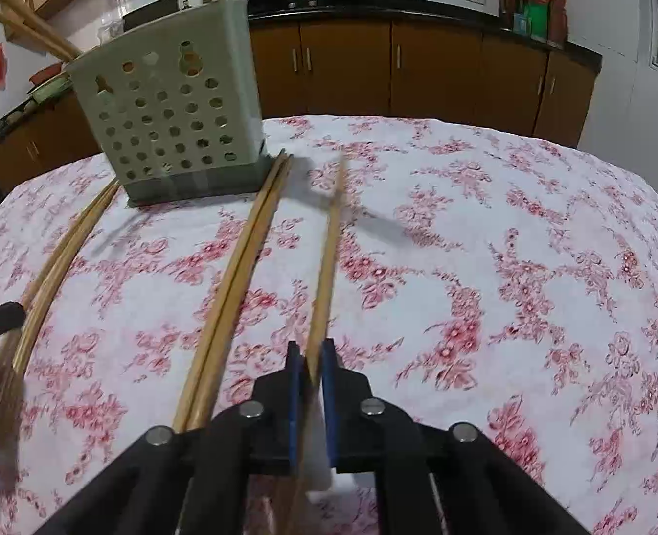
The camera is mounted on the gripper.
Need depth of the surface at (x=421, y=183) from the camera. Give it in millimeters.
Roughly 225mm.
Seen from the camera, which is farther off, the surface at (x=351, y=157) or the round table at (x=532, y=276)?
The surface at (x=351, y=157) sits farther back.
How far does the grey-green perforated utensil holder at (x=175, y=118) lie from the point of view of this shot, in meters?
Depth: 0.169m.
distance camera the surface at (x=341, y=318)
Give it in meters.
Depth: 0.146m.
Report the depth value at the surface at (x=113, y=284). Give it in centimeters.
16.3cm from the camera.
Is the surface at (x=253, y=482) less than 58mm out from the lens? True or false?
false
